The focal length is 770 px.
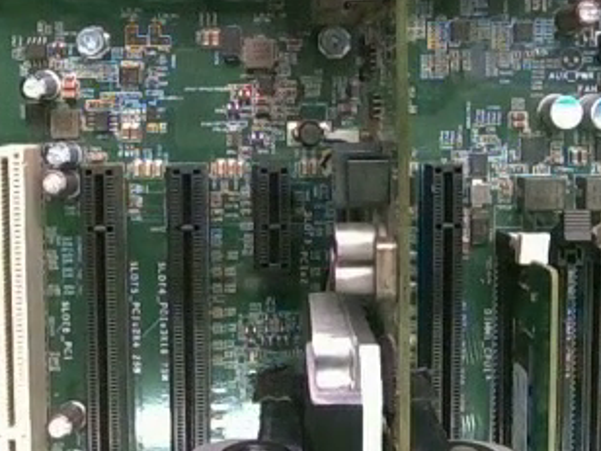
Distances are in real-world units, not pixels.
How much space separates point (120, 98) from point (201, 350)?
6.5 centimetres

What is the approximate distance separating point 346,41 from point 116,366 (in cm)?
9.7

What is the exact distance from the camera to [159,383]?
194 millimetres

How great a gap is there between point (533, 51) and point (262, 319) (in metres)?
0.09

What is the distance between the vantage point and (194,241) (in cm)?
18.8

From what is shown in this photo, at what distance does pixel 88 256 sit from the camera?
18.7 cm

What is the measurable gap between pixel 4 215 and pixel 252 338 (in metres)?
0.07

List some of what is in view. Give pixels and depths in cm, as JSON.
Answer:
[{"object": "gpu", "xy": [395, 266], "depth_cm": 12.7}, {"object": "motherboard", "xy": [227, 110], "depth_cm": 18.6}]

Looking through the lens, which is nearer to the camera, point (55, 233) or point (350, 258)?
point (350, 258)

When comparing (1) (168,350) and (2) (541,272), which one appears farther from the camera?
(1) (168,350)

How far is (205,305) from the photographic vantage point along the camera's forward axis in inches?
7.54

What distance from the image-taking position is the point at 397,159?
126 millimetres

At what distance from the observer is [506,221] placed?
192 millimetres

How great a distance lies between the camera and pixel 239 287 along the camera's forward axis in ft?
0.63

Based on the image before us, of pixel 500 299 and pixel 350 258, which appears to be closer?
pixel 350 258

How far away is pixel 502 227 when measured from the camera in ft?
0.63

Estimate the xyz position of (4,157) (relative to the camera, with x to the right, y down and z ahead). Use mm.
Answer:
(-67, -16, 173)

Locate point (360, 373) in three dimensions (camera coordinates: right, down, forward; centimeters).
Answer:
(0.9, 2.3, 12.2)
